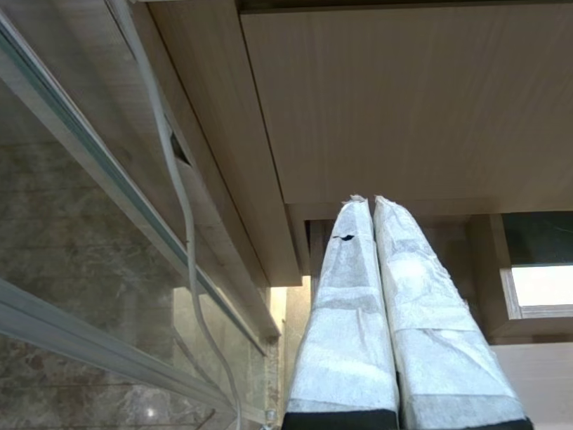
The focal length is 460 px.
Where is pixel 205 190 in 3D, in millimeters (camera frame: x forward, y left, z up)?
(425, 73, 22)

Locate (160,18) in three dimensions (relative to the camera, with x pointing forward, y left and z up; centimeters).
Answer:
(31.8, 8.3, 13.1)

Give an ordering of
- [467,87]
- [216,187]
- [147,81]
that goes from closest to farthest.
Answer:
[147,81]
[467,87]
[216,187]

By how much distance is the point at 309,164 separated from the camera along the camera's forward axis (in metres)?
0.463

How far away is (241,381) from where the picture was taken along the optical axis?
25.91 inches

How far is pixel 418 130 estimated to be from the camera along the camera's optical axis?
1.347ft

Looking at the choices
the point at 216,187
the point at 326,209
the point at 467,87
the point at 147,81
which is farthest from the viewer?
the point at 326,209

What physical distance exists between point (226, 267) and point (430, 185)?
26.4 centimetres

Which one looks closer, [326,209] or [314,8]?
[314,8]

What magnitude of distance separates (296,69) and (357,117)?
0.248ft

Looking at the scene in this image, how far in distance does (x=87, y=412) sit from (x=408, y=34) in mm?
828

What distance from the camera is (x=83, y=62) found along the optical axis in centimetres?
28.6

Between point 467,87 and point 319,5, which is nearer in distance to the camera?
point 319,5

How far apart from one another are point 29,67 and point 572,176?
1.651ft

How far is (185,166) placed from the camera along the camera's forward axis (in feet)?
1.285

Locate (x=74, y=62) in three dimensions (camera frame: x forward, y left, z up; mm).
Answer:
(280, 122, 88)

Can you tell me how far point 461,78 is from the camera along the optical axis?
353 mm

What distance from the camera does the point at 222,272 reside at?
0.562 metres

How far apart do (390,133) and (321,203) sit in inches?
6.12

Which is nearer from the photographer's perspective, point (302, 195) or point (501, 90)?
point (501, 90)

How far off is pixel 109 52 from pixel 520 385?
629mm

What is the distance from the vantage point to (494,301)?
1.934ft

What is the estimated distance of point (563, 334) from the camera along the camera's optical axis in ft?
2.025
